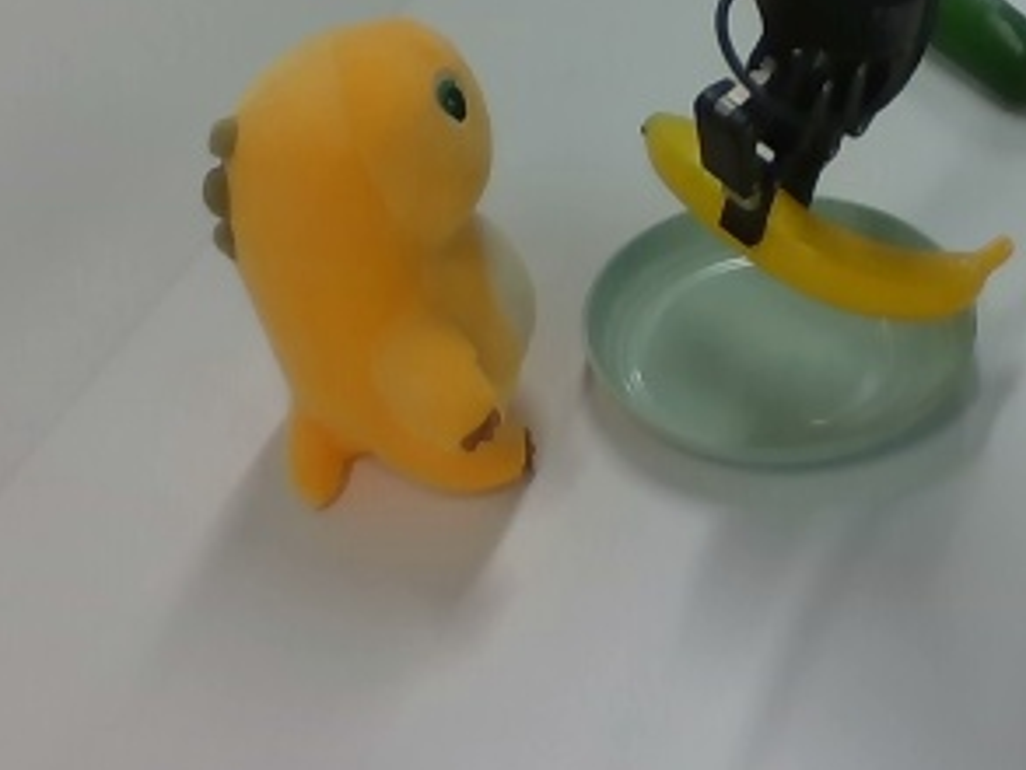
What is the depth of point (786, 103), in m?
0.943
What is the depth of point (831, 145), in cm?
100.2
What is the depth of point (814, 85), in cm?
94.3
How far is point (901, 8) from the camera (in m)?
0.910
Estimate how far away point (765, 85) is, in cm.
93.3
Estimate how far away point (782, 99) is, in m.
0.940
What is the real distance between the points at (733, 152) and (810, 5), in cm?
7.6
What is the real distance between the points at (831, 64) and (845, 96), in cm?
2.5
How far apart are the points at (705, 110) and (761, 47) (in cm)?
3.7
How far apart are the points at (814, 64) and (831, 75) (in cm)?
1.1
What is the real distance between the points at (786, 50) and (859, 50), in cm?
3.2
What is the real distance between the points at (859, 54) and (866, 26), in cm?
1.5
